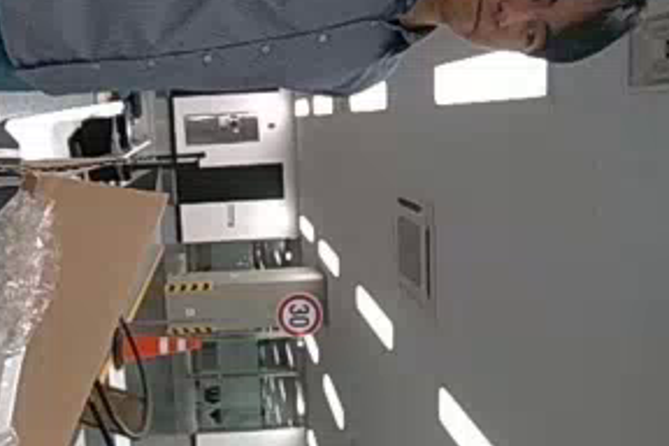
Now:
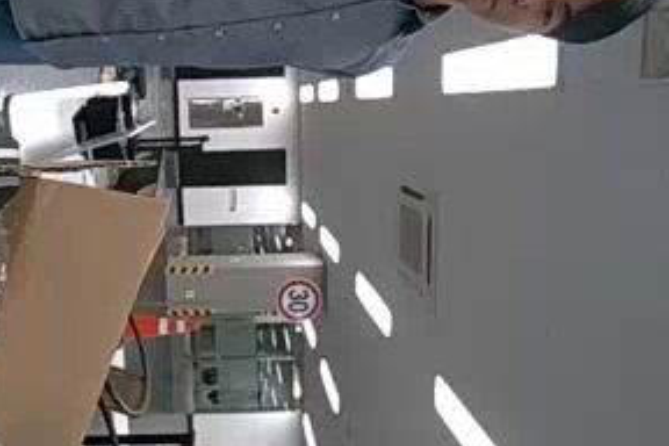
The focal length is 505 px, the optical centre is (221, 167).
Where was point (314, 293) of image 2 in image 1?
[315, 307]
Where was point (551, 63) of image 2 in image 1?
[541, 75]
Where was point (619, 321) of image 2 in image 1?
[619, 329]
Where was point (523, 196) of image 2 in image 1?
[519, 205]
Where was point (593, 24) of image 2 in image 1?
[573, 44]
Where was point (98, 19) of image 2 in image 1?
[89, 46]
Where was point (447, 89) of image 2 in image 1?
[440, 100]
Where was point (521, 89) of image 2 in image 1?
[514, 99]
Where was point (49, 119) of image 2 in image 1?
[45, 144]
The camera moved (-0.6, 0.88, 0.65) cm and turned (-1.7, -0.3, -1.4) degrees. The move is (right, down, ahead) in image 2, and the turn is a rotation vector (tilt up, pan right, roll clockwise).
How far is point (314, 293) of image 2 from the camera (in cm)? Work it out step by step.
In image 1: (315, 307)
Lens distortion: small
Corrected for the turn = (315, 307) rotated by (1.7, 0.3, 1.4) degrees = (314, 293)
Parallax in x = 314 - 314 = 0 px, too small to triangulate
Estimated depth ≈ 486.2 cm
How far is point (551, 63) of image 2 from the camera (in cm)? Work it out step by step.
In image 1: (541, 75)
Lens distortion: small
Corrected for the turn = (541, 75) rotated by (1.7, 0.3, 1.4) degrees = (549, 67)
Parallax in y = 67 - 63 = 4 px, too small to triangulate
Estimated depth ≈ 236.1 cm
